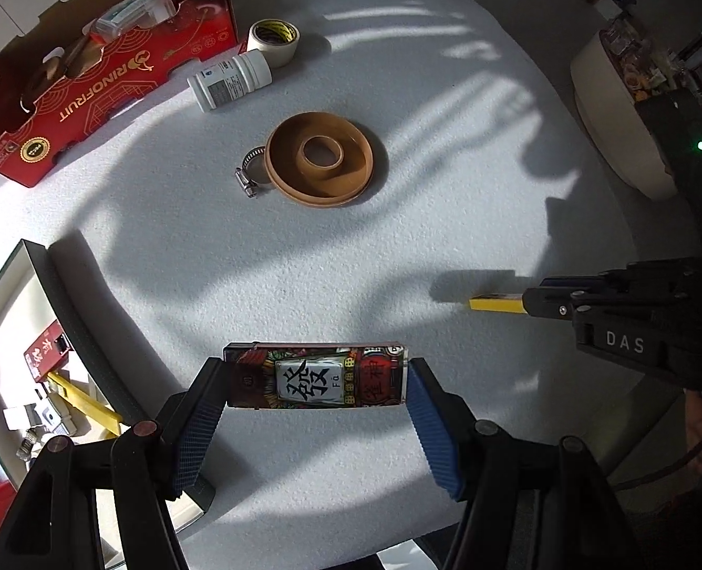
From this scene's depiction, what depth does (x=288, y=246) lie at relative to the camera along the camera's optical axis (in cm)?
24.5

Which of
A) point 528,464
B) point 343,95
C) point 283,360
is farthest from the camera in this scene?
point 343,95

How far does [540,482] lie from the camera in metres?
0.06

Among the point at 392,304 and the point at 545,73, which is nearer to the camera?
the point at 392,304

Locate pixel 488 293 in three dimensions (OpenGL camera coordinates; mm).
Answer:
(119, -7, -262)

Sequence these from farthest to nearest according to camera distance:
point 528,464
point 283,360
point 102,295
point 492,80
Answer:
point 492,80 → point 102,295 → point 283,360 → point 528,464

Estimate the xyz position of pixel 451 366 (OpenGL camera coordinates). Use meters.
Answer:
(0.083, -0.066, -0.250)

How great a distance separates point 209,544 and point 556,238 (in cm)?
44.4

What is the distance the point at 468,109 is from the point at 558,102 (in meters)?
0.17

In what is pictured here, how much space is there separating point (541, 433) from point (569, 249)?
18.7 cm

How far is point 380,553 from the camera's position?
0.725ft

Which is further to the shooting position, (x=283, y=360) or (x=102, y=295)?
(x=102, y=295)

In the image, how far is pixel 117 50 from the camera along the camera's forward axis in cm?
17.1

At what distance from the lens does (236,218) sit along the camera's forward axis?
24.2 centimetres

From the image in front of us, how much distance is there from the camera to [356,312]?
0.25 m

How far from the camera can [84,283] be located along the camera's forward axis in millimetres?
217

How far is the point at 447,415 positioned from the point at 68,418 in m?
0.30

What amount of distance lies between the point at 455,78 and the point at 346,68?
122mm

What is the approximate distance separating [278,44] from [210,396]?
297 mm

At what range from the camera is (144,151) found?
0.24 m

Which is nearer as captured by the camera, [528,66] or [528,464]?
[528,464]

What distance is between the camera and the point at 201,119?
0.25 metres

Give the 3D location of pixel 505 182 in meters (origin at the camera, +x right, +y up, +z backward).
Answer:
(0.152, 0.098, -0.279)
